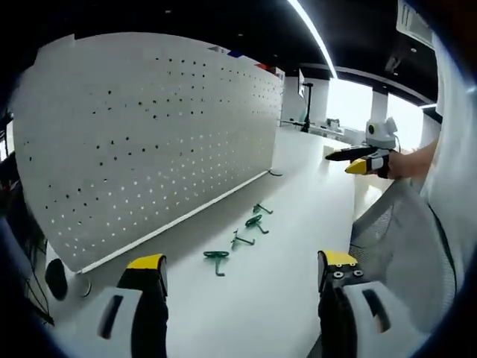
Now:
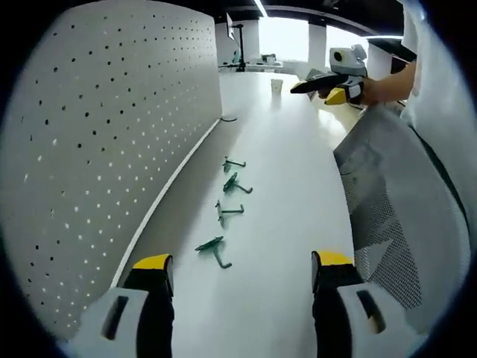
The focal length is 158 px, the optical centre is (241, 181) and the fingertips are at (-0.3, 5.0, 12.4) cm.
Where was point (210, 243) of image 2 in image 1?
[216, 254]
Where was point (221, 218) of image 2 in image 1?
[234, 242]
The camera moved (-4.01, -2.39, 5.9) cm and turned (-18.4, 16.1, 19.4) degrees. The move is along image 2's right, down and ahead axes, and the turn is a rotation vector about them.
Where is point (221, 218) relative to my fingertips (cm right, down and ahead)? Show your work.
Match in image 1: (234, 242)
Lens distortion: too large to triangulate
Depth by eye ≈ 23.3 cm
Right of the camera ≈ -2.9 cm
Down from the camera ≈ 5.6 cm
Offset = (right, down, depth) − fingertips = (-2.9, 5.6, 23.3) − (-0.3, 5.0, 12.4) = (-2.6, 0.6, 10.9) cm
Between the fingers? no
